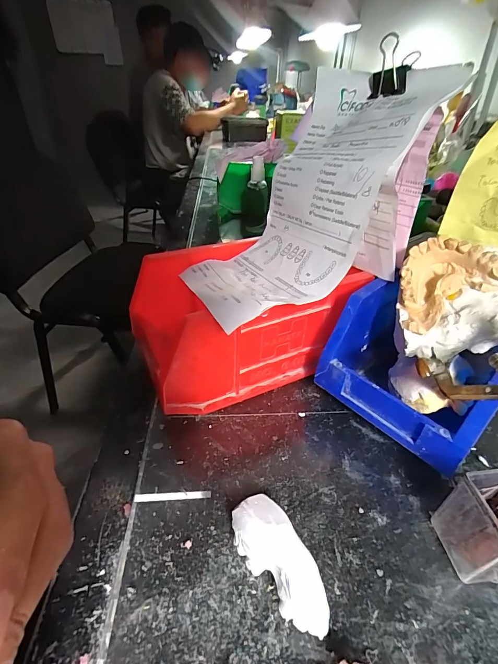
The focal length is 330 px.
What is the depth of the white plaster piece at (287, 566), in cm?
16.1
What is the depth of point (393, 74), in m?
0.200
